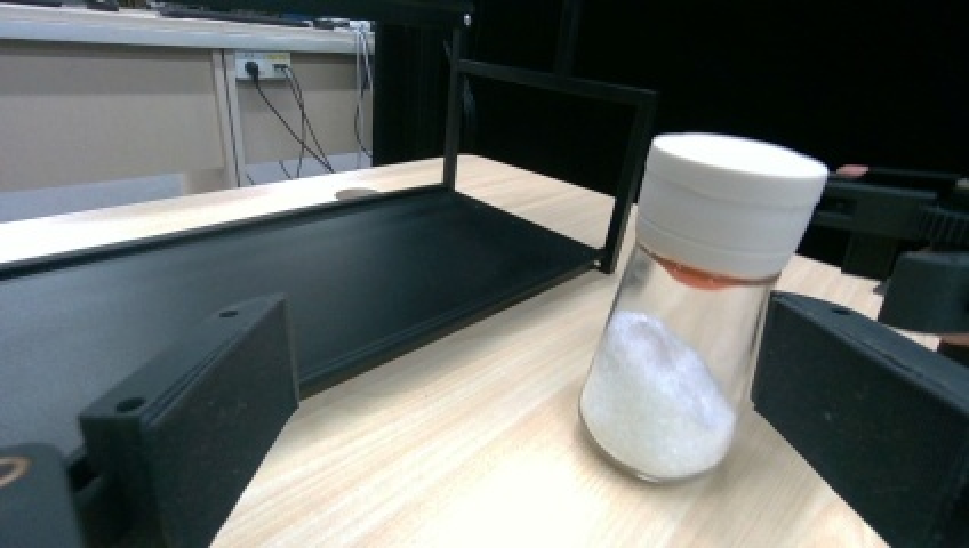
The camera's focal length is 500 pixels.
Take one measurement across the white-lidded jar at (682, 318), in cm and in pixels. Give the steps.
Physical span ≈ 13.7 cm
Edges: (628, 468), (747, 139)
Span in pixels = √((747 - 628)² + (468 - 139)²) = 350 px
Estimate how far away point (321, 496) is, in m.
0.191
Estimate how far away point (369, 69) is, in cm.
181.3
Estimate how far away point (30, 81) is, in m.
1.195
